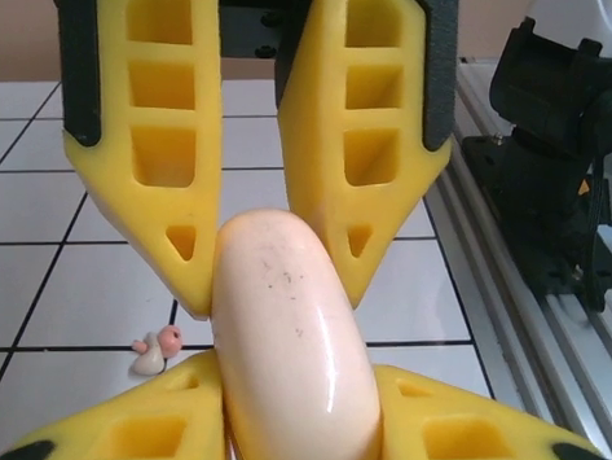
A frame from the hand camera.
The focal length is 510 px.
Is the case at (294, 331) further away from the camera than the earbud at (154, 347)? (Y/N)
N

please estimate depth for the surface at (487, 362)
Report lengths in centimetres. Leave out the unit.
32.8

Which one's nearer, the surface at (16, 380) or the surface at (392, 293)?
surface at (16, 380)

